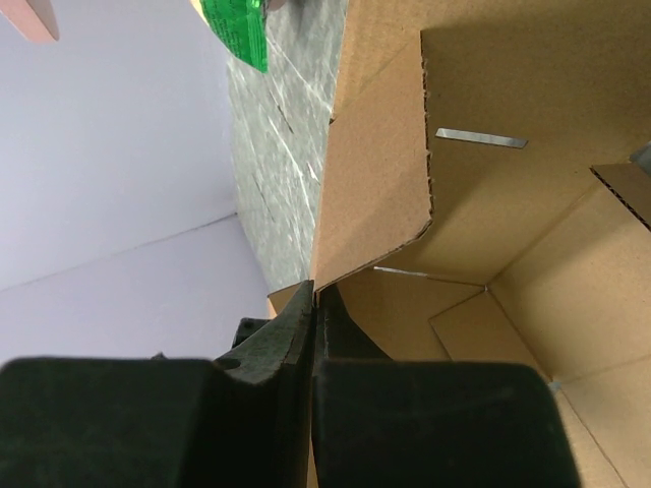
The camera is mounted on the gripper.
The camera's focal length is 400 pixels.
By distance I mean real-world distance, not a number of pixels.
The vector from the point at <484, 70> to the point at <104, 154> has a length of 70.0 cm.
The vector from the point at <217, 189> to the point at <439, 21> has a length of 83.2 cm.
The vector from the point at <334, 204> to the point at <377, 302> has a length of 10.2 cm.
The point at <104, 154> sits 66.0 cm from the camera.
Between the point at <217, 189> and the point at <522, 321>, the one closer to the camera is the point at <522, 321>.
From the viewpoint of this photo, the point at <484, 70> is 11.2 cm away.
